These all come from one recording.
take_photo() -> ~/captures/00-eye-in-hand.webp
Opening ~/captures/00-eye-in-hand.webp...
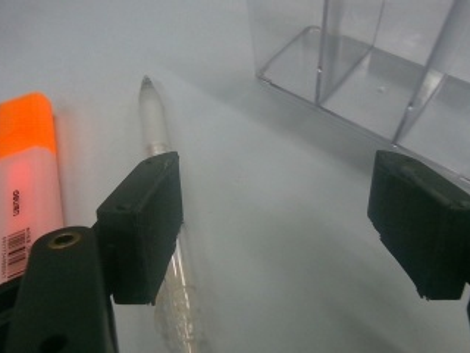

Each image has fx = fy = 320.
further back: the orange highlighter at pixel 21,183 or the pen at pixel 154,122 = The pen.
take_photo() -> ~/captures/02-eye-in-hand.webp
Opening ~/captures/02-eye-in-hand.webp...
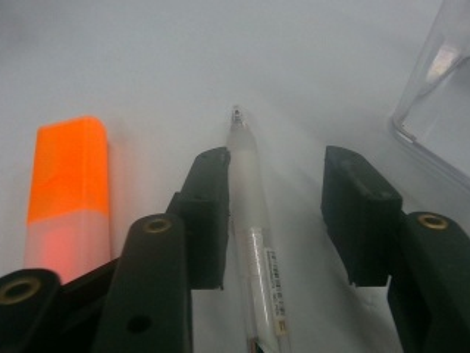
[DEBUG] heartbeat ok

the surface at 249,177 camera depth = 12.0 cm.
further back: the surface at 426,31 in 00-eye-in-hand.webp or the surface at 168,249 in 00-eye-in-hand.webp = The surface at 426,31 in 00-eye-in-hand.webp.
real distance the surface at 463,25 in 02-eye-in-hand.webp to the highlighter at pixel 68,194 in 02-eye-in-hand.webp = 18.4 cm.
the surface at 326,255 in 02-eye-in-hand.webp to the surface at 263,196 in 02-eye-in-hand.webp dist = 3.0 cm.
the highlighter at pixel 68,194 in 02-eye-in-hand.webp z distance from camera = 10.8 cm.
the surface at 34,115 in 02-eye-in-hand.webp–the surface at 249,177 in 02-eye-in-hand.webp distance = 10.5 cm.
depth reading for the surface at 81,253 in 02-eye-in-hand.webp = 9.8 cm.
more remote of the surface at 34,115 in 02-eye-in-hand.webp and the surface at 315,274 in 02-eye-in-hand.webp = The surface at 34,115 in 02-eye-in-hand.webp.
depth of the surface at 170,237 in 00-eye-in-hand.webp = 9.0 cm.
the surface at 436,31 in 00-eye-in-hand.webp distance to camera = 18.0 cm.
